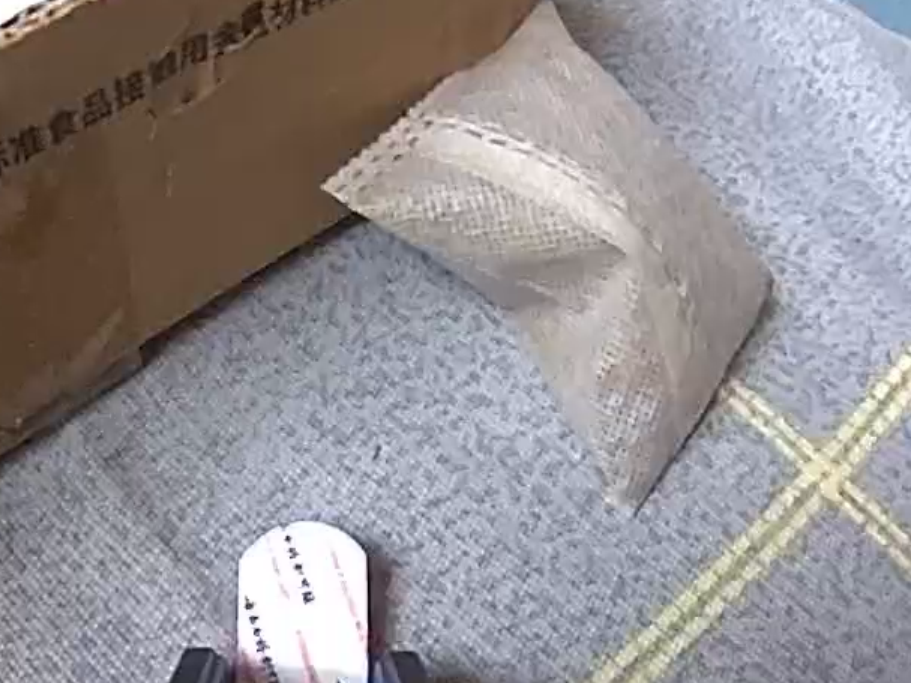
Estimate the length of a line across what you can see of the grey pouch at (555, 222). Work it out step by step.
Actual size: about 7.4 cm
Endpoints: (433, 90), (714, 395)
Apparent size = sqrt((714 - 433)^2 + (395 - 90)^2) = 415 px
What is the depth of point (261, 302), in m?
0.209
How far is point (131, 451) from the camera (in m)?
0.192
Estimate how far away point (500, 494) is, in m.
0.190
